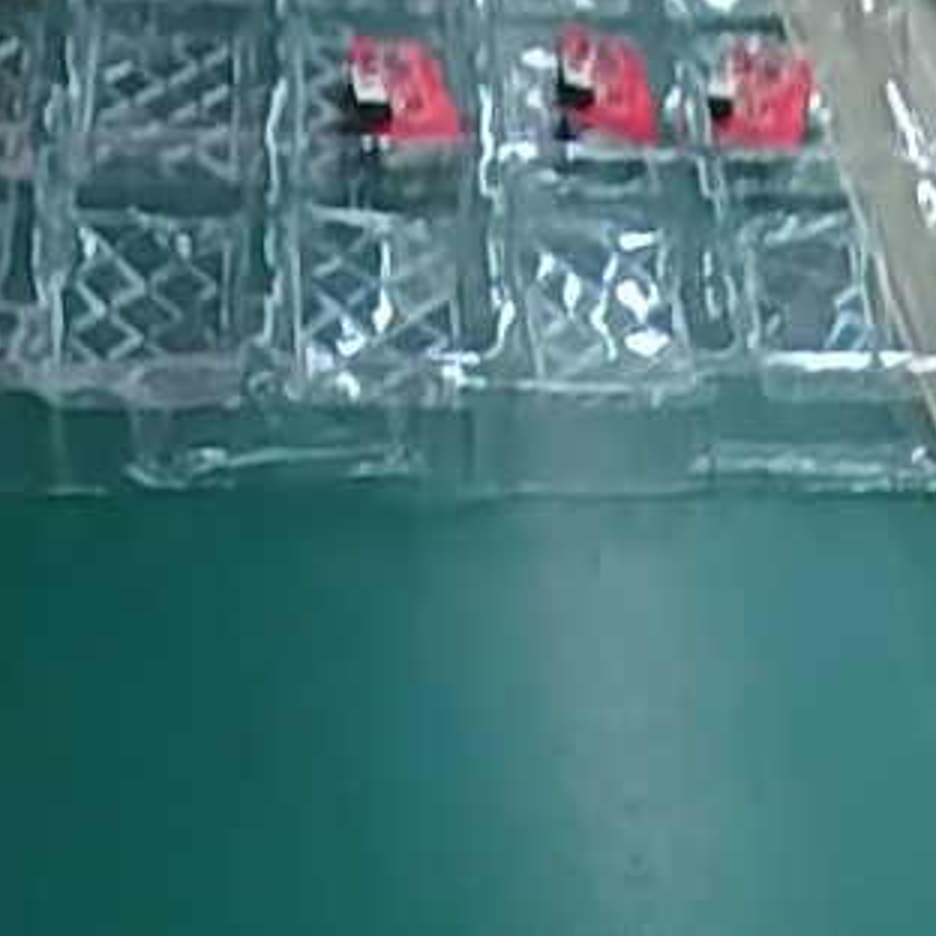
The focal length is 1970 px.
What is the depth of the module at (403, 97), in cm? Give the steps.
Endpoints: (350, 93), (450, 94)
Physical size ≈ 2.1 cm
Size in pixels = √((450 − 350)² + (94 − 93)²) = 100 px
Depth = focal length × physical size / size in pixels = 1970 × 2.1 / 100 = 41.4 cm
